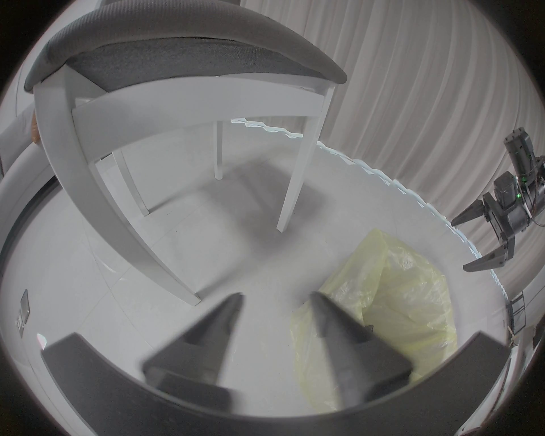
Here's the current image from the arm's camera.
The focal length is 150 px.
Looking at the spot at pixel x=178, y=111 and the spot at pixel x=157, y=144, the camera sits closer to the spot at pixel x=178, y=111.
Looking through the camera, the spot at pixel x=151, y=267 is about 14.2 centimetres away.
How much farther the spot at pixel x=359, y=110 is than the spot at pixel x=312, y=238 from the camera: 34.9 centimetres.
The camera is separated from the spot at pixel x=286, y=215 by 43.6 centimetres.
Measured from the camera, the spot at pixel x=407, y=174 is 91.5 centimetres away.
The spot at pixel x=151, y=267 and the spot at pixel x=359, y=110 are 137.2 centimetres apart.
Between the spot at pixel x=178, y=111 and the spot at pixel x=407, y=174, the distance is 145.6 centimetres.
